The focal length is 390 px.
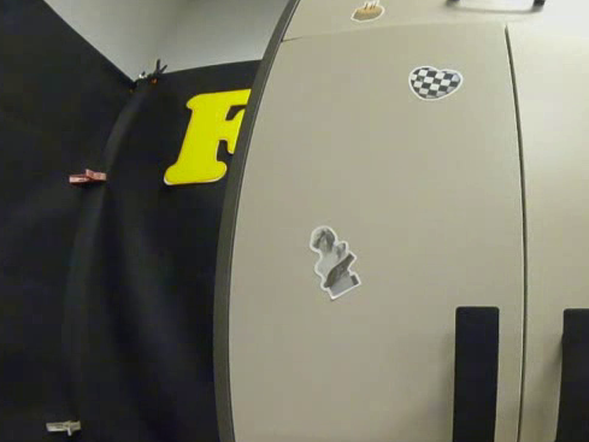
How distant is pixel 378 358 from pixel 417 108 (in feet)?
0.83

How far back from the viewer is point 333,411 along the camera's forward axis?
0.28m

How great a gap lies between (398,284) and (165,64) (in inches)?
49.21

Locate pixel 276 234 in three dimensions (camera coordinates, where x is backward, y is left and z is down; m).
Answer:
(-0.350, 0.017, 0.013)

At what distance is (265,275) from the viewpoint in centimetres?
34.3

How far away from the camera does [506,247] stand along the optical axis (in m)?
0.26

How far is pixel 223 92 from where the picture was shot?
108.0cm

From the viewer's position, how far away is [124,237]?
97.6 centimetres

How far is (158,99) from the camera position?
1.11 meters

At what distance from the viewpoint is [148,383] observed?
2.849 feet

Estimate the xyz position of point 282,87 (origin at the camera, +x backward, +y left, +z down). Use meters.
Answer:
(-0.405, 0.023, -0.166)

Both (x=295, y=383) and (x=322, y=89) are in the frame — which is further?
(x=322, y=89)

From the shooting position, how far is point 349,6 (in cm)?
43.2

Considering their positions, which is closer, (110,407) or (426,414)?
(426,414)

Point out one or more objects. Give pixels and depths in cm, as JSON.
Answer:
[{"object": "cabinet", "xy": [494, 324], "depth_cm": 21.9}]

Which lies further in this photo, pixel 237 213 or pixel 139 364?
pixel 139 364

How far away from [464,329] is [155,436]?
37.64 inches

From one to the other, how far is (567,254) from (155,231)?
0.93 m
